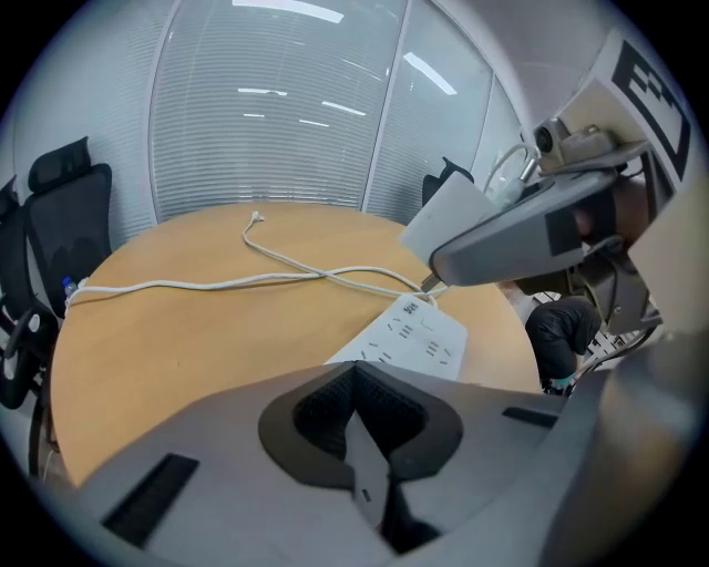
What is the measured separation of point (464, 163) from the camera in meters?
1.07

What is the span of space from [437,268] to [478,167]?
1891 millimetres

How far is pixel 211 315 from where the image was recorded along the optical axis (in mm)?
145

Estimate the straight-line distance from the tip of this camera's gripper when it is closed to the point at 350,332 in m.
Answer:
0.06

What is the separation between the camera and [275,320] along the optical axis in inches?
6.37

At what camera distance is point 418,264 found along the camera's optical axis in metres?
0.36

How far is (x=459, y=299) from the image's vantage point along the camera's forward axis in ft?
0.88

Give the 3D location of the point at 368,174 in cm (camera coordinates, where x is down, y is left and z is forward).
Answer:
(-58.5, -8.3, 82.3)

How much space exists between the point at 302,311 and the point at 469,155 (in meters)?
1.74

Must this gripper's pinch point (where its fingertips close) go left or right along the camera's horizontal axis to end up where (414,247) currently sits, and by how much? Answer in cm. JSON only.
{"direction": "right", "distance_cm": 3.1}

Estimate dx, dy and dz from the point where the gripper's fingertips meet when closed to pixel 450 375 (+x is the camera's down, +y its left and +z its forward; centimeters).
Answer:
(3.0, -7.7, 1.3)

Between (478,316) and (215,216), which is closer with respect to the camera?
(478,316)

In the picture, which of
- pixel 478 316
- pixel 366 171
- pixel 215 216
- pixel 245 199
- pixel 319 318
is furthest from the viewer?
pixel 366 171

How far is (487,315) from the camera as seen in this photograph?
9.59 inches

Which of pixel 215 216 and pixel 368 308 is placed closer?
pixel 368 308

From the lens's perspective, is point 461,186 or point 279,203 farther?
point 279,203

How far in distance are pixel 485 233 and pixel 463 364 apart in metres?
0.16

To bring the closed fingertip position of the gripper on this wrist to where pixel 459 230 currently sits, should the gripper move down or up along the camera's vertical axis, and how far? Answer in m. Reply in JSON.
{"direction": "up", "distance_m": 0.082}

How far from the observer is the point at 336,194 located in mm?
820

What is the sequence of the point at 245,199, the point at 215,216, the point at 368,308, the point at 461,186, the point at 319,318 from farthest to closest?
the point at 245,199 > the point at 215,216 > the point at 368,308 > the point at 319,318 > the point at 461,186

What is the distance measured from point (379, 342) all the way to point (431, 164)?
1292 millimetres

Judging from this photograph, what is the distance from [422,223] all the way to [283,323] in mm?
154

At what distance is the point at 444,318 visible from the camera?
0.572 feet

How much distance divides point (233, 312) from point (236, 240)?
0.21 metres

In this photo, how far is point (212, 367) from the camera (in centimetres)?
10.4

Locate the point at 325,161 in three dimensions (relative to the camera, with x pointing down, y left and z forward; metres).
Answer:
(-0.575, 0.134, 0.693)

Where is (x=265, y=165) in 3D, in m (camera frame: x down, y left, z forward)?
(-0.500, 0.380, 0.589)
